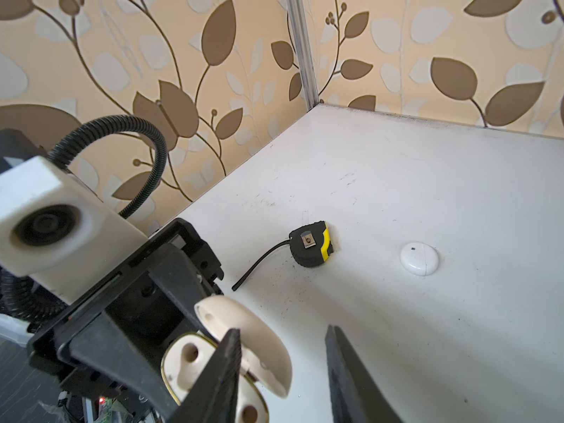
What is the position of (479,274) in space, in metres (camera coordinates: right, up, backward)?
(0.272, -0.081, -0.327)

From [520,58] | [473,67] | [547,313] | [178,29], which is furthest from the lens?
[178,29]

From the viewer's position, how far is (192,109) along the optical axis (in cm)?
61.4

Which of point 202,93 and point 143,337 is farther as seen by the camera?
point 202,93

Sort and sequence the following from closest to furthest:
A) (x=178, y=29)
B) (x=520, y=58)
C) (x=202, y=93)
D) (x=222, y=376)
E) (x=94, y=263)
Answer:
(x=222, y=376), (x=94, y=263), (x=520, y=58), (x=178, y=29), (x=202, y=93)

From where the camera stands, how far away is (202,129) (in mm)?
649

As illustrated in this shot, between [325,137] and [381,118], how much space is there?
0.159m

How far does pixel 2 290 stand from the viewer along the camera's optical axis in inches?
5.00

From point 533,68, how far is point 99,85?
0.833m

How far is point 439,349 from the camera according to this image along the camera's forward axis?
28.6 cm

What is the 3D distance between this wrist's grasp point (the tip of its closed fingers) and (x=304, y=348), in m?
0.266

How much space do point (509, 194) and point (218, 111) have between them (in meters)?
0.663

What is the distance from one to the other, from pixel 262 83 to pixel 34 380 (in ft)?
2.583

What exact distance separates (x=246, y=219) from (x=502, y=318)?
433 mm

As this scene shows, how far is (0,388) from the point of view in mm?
415

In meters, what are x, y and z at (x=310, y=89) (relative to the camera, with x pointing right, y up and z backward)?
(0.101, 0.404, -0.827)

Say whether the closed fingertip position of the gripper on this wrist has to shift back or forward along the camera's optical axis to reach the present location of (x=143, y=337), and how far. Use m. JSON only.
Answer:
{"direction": "forward", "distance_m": 0.047}

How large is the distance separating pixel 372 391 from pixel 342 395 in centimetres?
1.2

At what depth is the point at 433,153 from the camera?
19.92 inches

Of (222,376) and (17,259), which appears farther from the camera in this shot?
(17,259)

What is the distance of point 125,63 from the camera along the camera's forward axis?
19.39 inches

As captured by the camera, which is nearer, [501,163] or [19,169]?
[19,169]

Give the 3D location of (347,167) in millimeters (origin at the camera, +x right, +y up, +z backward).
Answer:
(154, 96, -550)

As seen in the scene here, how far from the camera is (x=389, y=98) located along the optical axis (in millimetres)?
657

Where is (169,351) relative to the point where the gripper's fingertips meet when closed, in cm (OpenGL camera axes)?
(-5.1, -1.2, -1.5)

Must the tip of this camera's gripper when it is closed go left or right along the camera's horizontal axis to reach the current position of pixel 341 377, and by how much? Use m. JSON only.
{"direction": "right", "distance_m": 0.018}

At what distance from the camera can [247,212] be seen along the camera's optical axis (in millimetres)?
545
